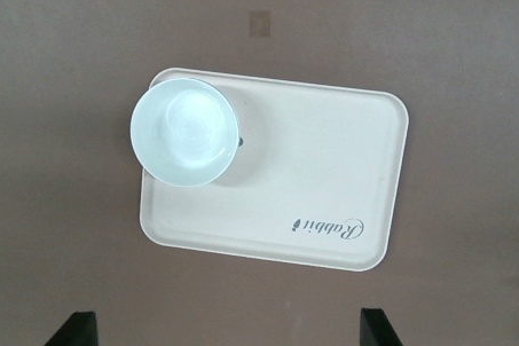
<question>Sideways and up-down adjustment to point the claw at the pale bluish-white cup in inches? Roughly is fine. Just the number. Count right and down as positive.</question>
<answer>-3, -2</answer>
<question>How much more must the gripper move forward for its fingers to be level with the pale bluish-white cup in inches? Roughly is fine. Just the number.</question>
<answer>14</answer>
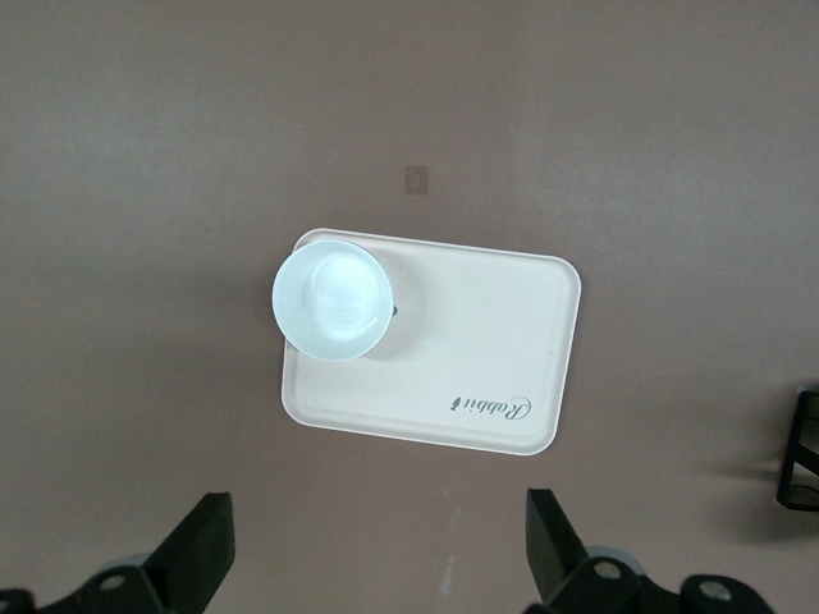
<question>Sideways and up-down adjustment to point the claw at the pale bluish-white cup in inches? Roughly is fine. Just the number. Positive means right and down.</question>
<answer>-3, -1</answer>
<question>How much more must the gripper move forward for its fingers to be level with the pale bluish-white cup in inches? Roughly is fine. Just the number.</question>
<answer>15</answer>
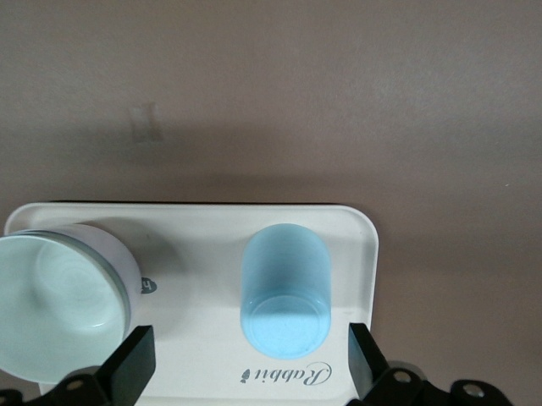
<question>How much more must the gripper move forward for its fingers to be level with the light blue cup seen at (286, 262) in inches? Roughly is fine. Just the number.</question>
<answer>2</answer>
